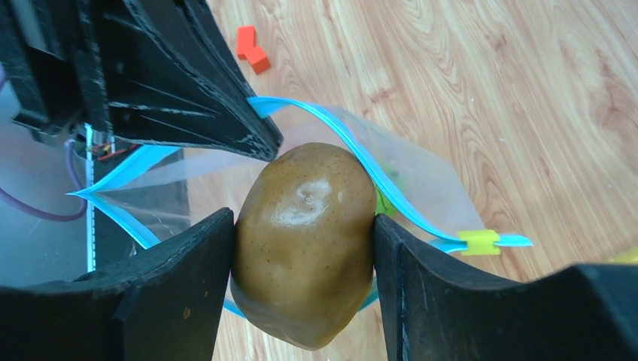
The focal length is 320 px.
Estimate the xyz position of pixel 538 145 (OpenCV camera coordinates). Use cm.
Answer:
(27.3, -4.1, 39.3)

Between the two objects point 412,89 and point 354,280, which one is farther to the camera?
point 412,89

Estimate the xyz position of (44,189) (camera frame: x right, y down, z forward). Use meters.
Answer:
(-0.385, 0.016, 0.452)

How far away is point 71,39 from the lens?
0.106 metres

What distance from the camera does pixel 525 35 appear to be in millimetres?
440

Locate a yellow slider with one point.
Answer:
(478, 241)

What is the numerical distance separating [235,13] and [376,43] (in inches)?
9.13

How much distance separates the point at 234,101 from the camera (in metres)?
0.146

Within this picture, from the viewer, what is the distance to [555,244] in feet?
1.173

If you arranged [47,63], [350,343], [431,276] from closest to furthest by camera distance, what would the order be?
[431,276], [47,63], [350,343]

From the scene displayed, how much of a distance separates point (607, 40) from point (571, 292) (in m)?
0.562

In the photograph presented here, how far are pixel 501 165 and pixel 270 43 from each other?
0.363 m

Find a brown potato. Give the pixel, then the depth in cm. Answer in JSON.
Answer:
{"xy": [305, 241], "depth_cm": 12.2}

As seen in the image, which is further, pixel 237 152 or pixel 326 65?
pixel 326 65

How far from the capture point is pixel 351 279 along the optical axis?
0.126 meters

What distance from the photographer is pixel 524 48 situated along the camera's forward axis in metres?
0.434

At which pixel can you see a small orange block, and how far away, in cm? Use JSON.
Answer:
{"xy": [250, 43], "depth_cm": 47.1}

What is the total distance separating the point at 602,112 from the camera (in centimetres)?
39.6

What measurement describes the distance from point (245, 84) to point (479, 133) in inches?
13.72

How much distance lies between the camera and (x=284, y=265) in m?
0.122
